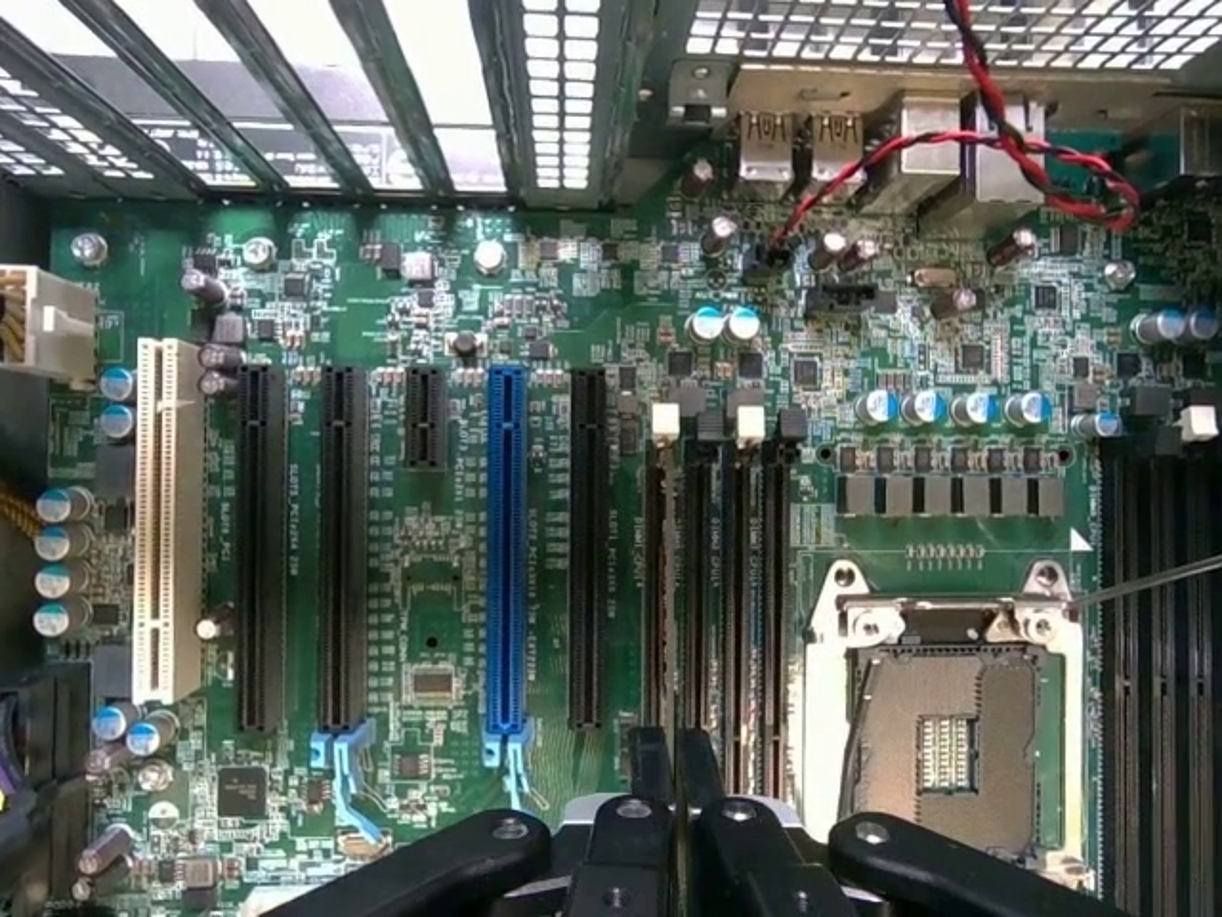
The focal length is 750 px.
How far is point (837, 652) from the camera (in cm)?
19.7
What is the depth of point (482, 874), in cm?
8.5
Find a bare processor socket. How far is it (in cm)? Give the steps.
Position in the image: (948, 719)
Edge pixels: (800, 722), (1079, 722)
Span in the image = 1079 - 800 = 279 px
Physical span ≈ 7.7 cm
Distance from the camera = focal length * physical span / span in the image = 750 * 7.7 / 279 = 20.7 cm
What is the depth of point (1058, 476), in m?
0.199
